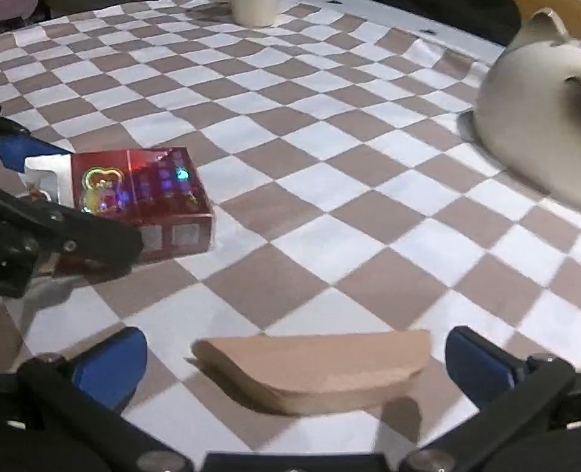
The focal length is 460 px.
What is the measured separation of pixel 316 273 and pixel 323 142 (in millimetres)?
127

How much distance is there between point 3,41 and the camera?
0.429 metres

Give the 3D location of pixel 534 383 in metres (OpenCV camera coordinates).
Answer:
(0.046, 0.029, 0.076)

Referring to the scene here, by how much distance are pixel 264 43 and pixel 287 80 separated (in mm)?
113

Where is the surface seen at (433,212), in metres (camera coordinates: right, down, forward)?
(0.084, -0.014, 0.263)

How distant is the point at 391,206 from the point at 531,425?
20.4 cm

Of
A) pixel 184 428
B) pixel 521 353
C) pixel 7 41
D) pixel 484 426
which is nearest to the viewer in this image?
pixel 484 426

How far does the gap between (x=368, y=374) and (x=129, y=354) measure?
8.6 cm

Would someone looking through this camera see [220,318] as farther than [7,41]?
No

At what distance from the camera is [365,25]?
0.527 m

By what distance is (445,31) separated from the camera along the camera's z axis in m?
0.656

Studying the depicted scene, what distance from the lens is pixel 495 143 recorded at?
12.66 inches

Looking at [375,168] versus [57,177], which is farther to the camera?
[375,168]

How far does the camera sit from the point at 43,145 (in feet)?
0.671

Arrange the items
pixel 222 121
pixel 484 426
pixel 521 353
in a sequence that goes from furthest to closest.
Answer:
1. pixel 222 121
2. pixel 521 353
3. pixel 484 426

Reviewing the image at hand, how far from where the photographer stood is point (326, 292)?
20.7 centimetres

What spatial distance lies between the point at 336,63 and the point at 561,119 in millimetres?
239

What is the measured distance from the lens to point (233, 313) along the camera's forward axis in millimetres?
192

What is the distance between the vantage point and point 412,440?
0.501 feet

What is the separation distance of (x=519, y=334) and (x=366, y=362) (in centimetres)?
8.5

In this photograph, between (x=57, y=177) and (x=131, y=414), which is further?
(x=57, y=177)

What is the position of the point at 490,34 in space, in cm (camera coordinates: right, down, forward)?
(45.6, -45.5, 90.9)

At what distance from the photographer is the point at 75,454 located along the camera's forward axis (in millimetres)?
54
